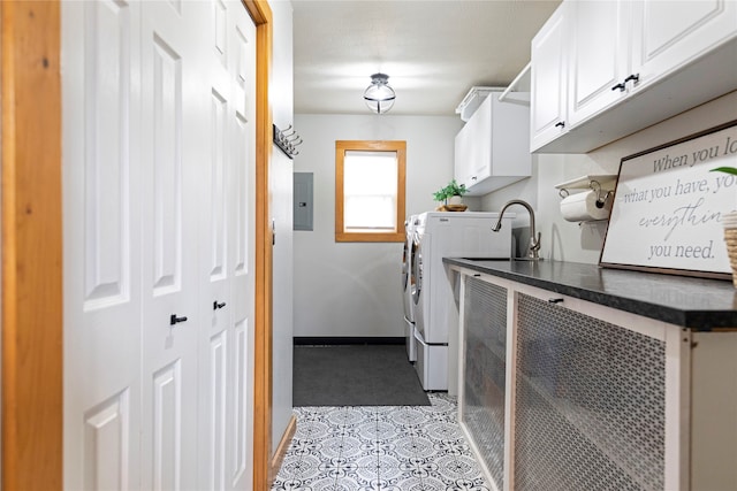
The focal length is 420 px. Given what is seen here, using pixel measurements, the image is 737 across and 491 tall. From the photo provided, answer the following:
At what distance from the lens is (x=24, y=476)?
1.76ft

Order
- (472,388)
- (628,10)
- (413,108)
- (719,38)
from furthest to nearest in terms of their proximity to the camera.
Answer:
1. (413,108)
2. (472,388)
3. (628,10)
4. (719,38)

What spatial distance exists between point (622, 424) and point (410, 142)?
3677 millimetres

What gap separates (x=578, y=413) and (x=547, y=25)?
174 centimetres

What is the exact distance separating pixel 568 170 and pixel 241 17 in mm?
1934

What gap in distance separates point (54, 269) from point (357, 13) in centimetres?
229

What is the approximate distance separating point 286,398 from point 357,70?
238cm

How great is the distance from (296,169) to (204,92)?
10.4 ft

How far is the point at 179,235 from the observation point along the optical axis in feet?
3.38

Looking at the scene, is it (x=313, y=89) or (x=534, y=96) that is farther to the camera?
(x=313, y=89)

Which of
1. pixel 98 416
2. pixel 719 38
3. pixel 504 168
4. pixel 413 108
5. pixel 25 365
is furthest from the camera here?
pixel 413 108

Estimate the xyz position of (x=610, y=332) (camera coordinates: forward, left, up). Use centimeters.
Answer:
(101, -58, -21)

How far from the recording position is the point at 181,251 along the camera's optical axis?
3.41 feet

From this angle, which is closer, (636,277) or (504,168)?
(636,277)

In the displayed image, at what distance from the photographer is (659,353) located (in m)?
0.82

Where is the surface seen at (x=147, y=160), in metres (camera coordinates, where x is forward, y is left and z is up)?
(0.88, 0.46, 0.18)

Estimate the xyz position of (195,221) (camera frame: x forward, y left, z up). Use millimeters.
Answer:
(1114, 459, 64)

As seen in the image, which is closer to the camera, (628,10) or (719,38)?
(719,38)

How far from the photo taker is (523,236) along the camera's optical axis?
3.23 m

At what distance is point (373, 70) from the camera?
10.5 feet

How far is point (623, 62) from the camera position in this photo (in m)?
1.41

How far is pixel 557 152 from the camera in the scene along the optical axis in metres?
2.24

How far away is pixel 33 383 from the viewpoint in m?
0.55
